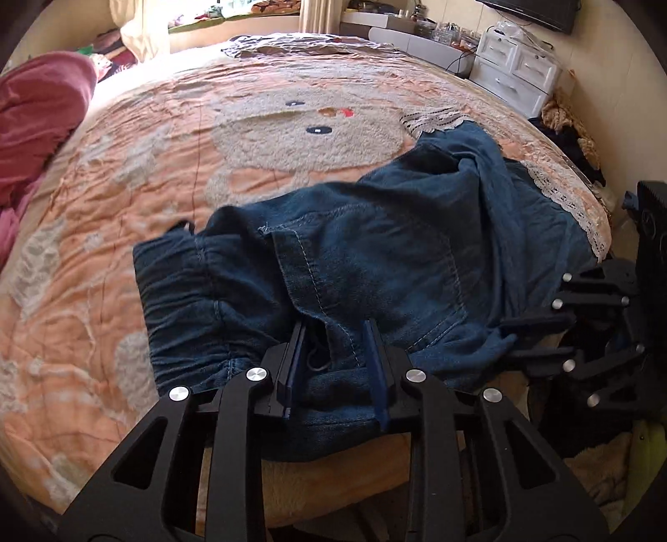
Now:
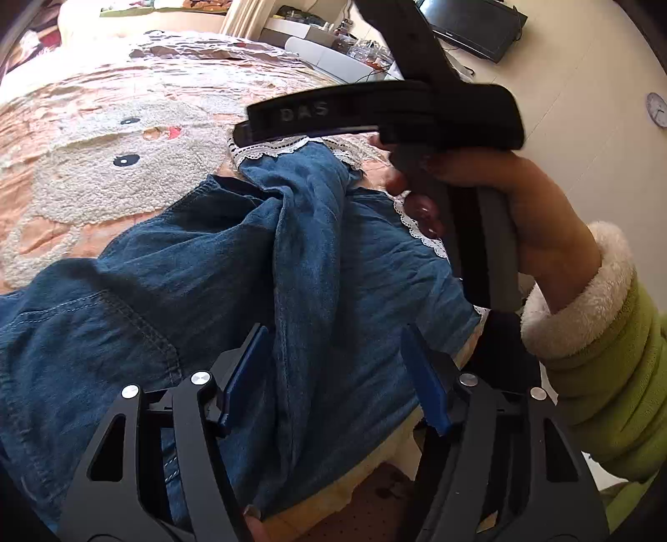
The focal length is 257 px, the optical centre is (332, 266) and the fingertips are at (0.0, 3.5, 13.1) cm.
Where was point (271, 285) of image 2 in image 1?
[485, 208]
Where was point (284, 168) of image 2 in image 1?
[455, 139]
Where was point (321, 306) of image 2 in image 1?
[517, 225]
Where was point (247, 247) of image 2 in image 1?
[474, 182]
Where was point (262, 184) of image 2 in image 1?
[449, 150]
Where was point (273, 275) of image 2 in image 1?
[486, 202]
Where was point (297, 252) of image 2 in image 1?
[495, 192]
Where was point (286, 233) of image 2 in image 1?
[487, 179]
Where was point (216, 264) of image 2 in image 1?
[464, 188]
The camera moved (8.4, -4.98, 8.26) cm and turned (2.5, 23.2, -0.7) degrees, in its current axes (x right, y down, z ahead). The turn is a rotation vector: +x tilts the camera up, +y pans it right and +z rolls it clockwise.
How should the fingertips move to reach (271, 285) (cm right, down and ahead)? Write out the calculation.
Same point in image 1: (485, 208)
Lens distortion: too large to triangulate
Depth by eye: about 14.7 cm
Right of the camera = (x - centre x) * depth / focal length = (271 - 332) * 14.7 / 257 = -3.5 cm
Down from the camera = (y - centre y) * depth / focal length = (285 - 266) * 14.7 / 257 = 1.1 cm
Offset = (right, down, depth) - fingertips = (-3.5, 1.1, 14.7) - (0.0, 3.5, 13.1) = (-3.5, -2.4, 1.6) cm
Between the fingers? no
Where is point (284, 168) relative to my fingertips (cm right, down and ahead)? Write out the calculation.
Same point in image 1: (455, 139)
Lens distortion: too large to triangulate
Depth by eye: about 22.1 cm
Right of the camera: about -4.4 cm
Down from the camera: about -9.0 cm
Offset = (right, down, depth) - fingertips = (-4.4, -9.0, 22.1) - (0.0, 3.5, 13.1) = (-4.4, -12.5, 9.0) cm
Between the fingers? no
